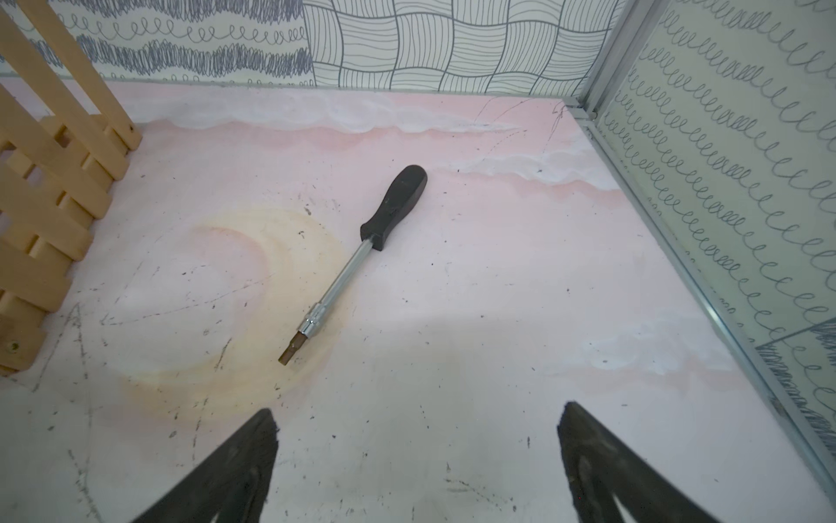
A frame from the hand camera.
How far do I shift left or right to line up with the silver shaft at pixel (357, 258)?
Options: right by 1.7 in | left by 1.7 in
left by 1.7 in
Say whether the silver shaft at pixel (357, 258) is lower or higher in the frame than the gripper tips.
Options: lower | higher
higher
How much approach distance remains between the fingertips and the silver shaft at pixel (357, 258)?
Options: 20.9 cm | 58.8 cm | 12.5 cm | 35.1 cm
12.5 cm
